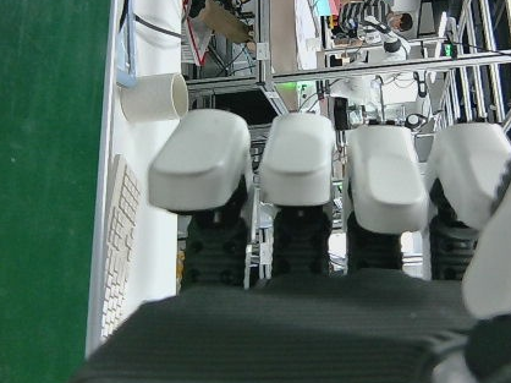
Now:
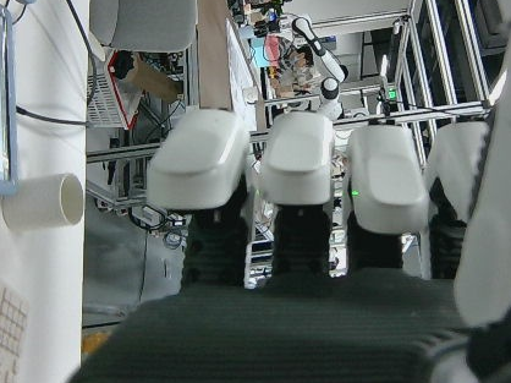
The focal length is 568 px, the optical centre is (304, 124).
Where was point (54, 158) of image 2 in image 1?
[158, 64]
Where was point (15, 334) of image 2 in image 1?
[132, 206]
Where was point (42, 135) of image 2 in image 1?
[148, 42]
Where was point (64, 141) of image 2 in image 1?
[164, 51]
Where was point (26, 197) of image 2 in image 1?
[142, 91]
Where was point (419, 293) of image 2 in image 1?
on the gripper
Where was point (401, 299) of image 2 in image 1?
on the gripper
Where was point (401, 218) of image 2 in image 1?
moved
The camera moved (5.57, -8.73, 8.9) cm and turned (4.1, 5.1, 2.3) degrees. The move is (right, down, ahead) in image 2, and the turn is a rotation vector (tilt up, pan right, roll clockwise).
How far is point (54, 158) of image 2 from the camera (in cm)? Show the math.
Match in image 1: (158, 64)
Lens distortion: small
Corrected for the turn = (158, 64) rotated by (-4.1, -5.1, -2.3) degrees = (102, 111)
Disparity in x = 102 - 54 = 48 px
Pixels from centre = 102 - 304 = -202 px
Depth = (focal length * move right - pixels from centre * move ahead) / disparity = (568 * 5.57 - (-202) * 8.9) / 48 = (3163.76 - (-1797.8)) / 48 = 4961.56 / 48 = 103.4 cm
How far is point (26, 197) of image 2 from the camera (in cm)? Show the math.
Match in image 1: (142, 91)
Lens distortion: small
Corrected for the turn = (142, 91) rotated by (-4.1, -5.1, -2.3) degrees = (86, 139)
Disparity in x = 86 - 26 = 60 px
Pixels from centre = 86 - 304 = -218 px
Depth = (focal length * move right - pixels from centre * move ahead) / disparity = (568 * 5.57 - (-218) * 8.9) / 60 = (3163.76 - (-1940.2)) / 60 = 5103.96 / 60 = 85.1 cm
